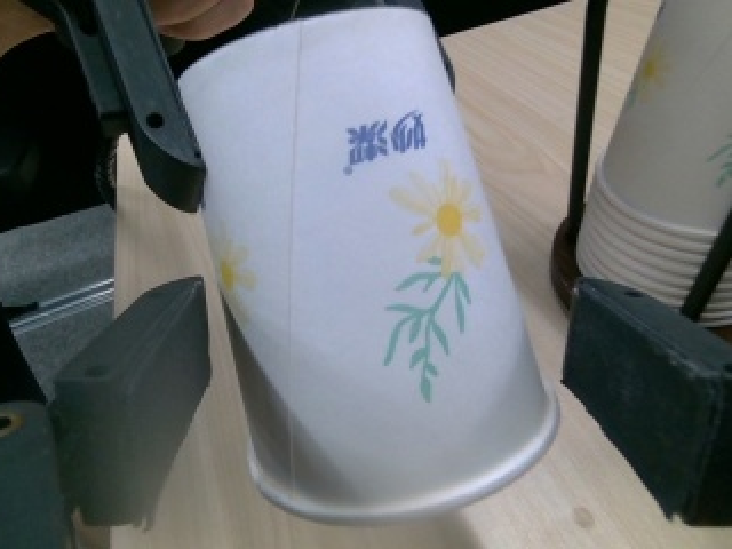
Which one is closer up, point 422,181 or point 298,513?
point 422,181
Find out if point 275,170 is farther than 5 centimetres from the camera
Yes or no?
yes
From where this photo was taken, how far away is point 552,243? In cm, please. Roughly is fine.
24 centimetres
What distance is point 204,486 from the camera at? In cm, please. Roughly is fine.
18 centimetres
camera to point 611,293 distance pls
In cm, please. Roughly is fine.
11 centimetres
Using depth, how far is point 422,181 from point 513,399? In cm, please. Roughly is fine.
4 centimetres
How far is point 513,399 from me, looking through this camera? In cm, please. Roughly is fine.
8 centimetres
